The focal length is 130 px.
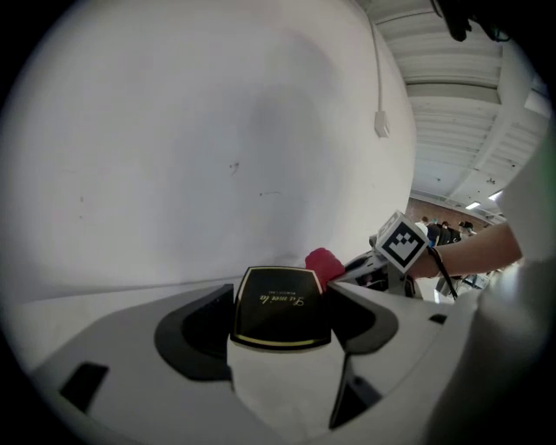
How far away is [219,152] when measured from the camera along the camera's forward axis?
0.164 meters

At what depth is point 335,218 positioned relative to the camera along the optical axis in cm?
37.5

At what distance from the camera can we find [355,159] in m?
0.342

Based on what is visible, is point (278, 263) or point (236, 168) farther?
point (278, 263)

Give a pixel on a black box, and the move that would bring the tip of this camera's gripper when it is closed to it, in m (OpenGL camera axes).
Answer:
[280, 300], offset (-0.007, -0.005, 0.020)

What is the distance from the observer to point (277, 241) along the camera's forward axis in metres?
0.279

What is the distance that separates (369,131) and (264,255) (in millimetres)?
521

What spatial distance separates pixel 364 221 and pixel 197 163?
60.2 centimetres

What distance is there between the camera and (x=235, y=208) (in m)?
0.207

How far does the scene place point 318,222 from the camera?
1.101 feet

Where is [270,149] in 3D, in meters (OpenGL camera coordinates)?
(-0.014, 0.125, -0.204)

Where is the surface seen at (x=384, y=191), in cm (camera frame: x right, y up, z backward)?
(55.3, 16.6, -57.1)

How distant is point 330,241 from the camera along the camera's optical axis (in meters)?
0.399

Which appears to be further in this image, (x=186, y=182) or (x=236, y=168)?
(x=236, y=168)

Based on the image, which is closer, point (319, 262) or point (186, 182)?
point (186, 182)

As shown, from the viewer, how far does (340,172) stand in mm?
322

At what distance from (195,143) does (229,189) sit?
0.265 feet

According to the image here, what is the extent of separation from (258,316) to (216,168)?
0.187m
